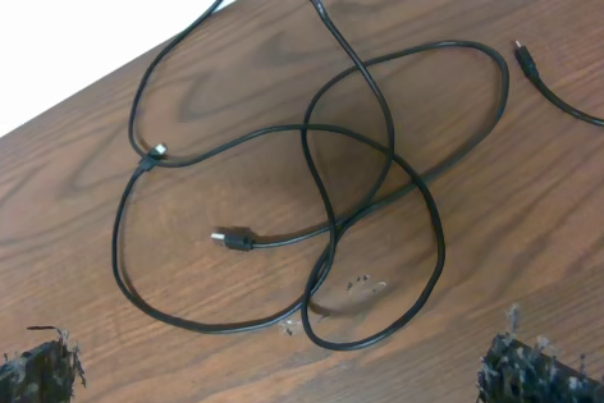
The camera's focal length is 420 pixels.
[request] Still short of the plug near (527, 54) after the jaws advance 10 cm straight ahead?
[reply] Yes
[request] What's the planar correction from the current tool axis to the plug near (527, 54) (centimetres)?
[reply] 19.1 cm right / 6.2 cm up
